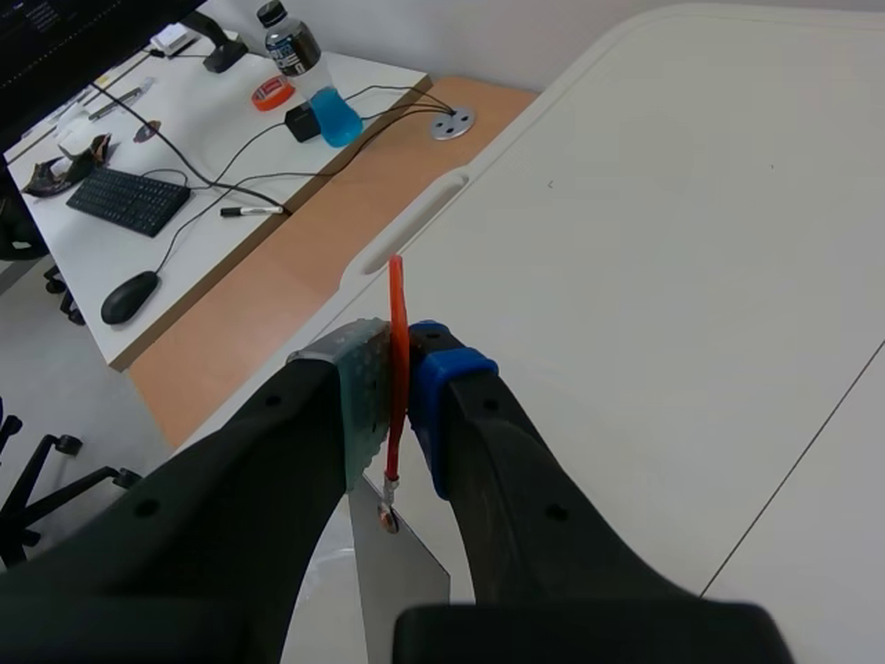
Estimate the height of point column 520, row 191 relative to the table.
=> 0 mm
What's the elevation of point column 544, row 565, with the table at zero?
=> 192 mm
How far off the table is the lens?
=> 253 mm
